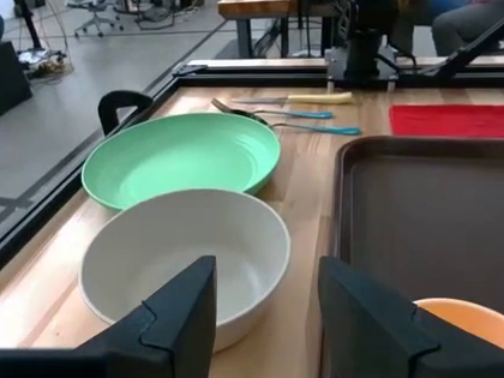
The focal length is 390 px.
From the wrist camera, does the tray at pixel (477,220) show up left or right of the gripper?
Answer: Easy: right.
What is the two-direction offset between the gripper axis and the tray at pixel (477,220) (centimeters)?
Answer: Shift 24.2 cm right and 9.4 cm down.
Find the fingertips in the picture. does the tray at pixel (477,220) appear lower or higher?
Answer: The tray at pixel (477,220) is higher in the picture.
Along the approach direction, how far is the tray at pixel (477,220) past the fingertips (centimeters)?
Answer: The tray at pixel (477,220) is 28.4 cm ahead.
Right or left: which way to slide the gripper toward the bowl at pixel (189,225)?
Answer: That's left.
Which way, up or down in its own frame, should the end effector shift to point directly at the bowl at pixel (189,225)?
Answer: Go down.
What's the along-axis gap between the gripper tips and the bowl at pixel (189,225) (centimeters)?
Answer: 26.6 cm in the pointing direction.
